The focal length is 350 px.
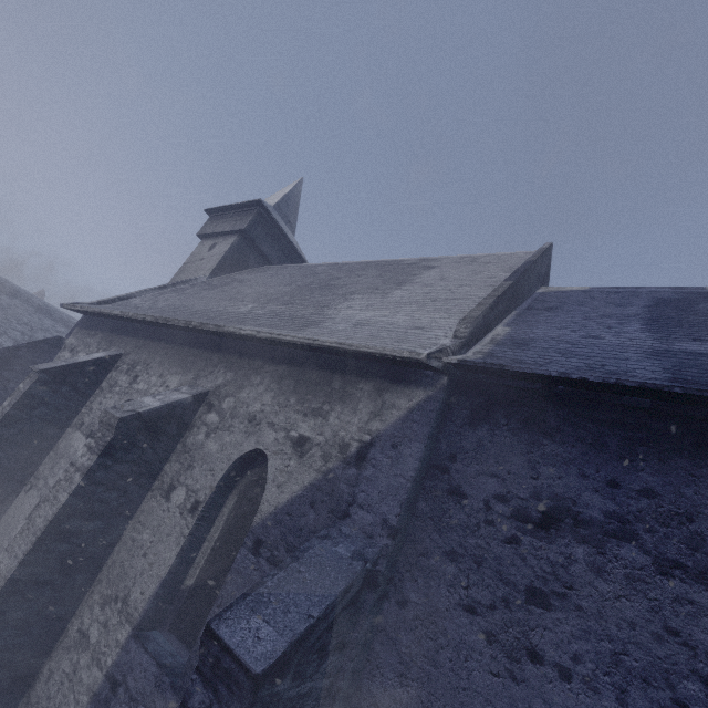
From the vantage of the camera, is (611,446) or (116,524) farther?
(116,524)

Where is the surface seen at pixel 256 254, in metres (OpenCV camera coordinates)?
(-4.77, -4.82, 17.23)

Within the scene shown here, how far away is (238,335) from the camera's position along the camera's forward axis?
662cm

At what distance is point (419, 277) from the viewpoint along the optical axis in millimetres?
9242

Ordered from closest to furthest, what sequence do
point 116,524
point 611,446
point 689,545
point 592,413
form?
point 689,545 → point 611,446 → point 592,413 → point 116,524

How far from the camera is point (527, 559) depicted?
3.47m

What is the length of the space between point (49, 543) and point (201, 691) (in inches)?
151

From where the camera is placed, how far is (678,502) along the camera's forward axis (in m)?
3.18

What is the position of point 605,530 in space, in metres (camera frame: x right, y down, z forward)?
(2.36, 1.65, 3.31)

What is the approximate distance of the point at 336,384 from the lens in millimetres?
5328

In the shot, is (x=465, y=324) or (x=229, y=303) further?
(x=229, y=303)

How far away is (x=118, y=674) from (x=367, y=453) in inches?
164

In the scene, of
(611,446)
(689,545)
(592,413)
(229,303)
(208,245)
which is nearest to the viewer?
(689,545)

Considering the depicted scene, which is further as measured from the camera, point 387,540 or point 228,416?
point 228,416

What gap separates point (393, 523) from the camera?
3883mm

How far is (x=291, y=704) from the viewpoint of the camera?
2863mm

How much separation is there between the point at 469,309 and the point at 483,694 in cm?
491

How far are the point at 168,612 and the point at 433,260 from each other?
1047 cm

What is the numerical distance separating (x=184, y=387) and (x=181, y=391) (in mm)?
207

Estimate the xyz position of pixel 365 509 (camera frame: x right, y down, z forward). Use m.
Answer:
(0.13, 1.80, 4.11)

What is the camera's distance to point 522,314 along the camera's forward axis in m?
6.77

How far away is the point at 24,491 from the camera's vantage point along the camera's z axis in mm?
7875

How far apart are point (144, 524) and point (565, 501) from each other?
19.6ft
